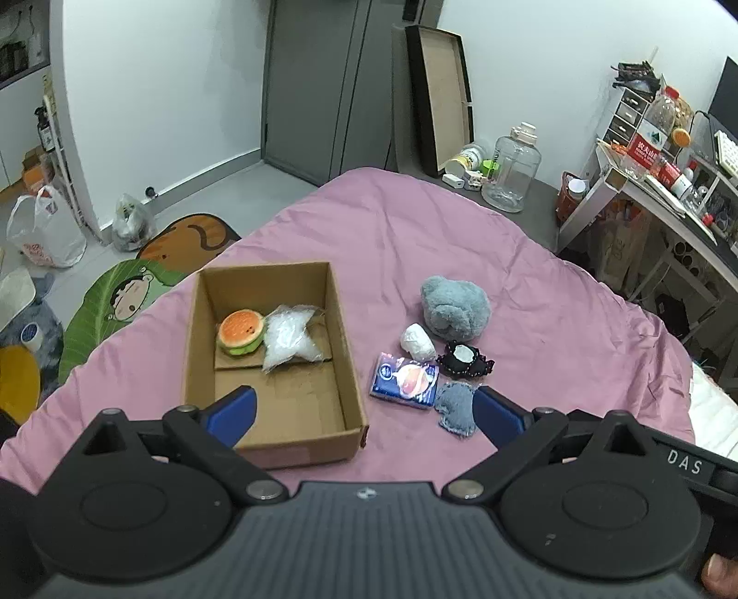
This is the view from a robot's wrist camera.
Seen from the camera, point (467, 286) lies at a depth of 41.7 cm.
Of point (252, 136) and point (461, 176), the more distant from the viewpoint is point (252, 136).
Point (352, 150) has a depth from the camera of 129.7 cm.
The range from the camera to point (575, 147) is 82.5 cm.
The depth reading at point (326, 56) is 107.2 cm.
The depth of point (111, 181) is 93.7 cm.
